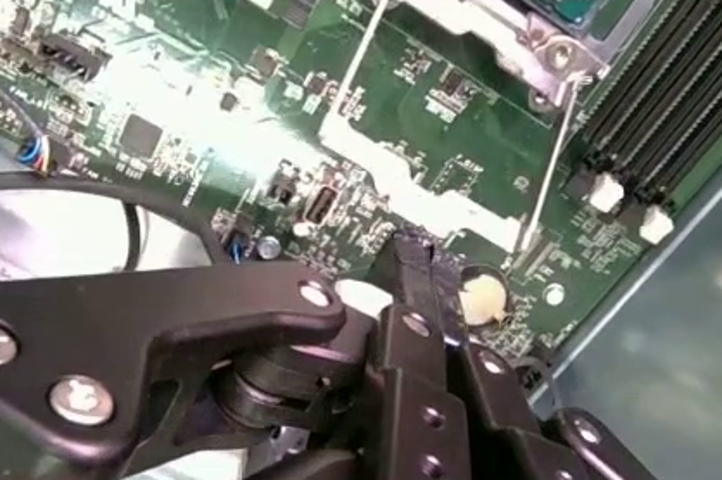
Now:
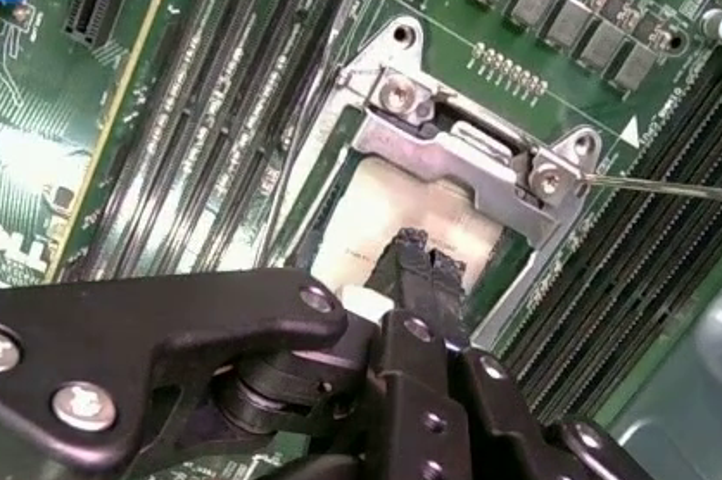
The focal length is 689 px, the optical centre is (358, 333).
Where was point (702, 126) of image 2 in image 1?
out of view
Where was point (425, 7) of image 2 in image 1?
out of view
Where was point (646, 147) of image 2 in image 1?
out of view
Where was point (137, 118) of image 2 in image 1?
out of view
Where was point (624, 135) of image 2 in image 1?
out of view
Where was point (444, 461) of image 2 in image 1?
on the gripper
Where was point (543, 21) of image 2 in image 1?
out of view
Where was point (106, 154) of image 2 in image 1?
out of view
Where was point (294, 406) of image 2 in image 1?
on the gripper
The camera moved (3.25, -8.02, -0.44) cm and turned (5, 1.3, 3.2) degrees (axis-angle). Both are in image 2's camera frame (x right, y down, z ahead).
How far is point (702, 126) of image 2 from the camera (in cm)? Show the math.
Same point in image 1: out of view, so can't triangulate
Estimated depth ≈ 17.9 cm
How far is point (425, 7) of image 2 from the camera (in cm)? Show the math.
Same point in image 1: out of view, so can't triangulate
Estimated depth ≈ 16.5 cm
